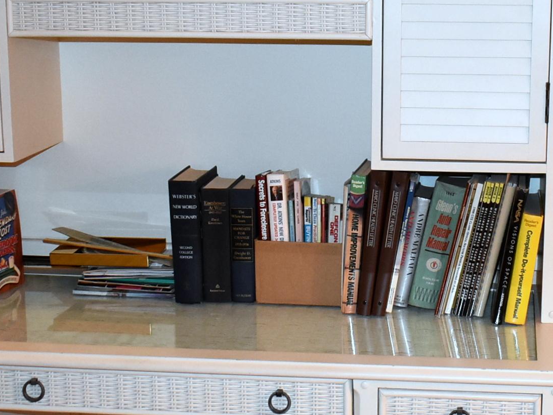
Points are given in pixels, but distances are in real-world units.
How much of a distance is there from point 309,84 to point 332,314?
54 cm

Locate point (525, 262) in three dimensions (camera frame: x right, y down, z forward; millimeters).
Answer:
(499, 110, 2039)

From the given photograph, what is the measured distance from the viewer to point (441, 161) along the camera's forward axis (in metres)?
2.02

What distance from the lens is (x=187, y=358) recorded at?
1959mm

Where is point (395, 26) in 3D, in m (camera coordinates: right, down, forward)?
(0.23, -0.35, 1.98)

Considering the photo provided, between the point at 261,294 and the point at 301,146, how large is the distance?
36 centimetres

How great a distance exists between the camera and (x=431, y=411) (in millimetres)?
1879

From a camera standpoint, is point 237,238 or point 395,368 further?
point 237,238

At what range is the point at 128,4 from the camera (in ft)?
6.89

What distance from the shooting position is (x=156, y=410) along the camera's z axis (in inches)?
79.0

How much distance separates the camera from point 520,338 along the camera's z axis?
1.99 metres

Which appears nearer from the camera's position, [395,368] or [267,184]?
[395,368]

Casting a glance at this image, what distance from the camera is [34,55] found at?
7.60 ft

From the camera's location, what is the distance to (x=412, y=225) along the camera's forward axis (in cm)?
214

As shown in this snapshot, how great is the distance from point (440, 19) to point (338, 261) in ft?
1.83

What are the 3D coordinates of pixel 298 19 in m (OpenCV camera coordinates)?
(0.05, -0.36, 2.04)

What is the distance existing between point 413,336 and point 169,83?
0.85m

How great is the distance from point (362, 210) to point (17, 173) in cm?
89

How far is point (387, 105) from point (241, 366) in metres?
0.57

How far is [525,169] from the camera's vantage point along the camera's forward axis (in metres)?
1.98
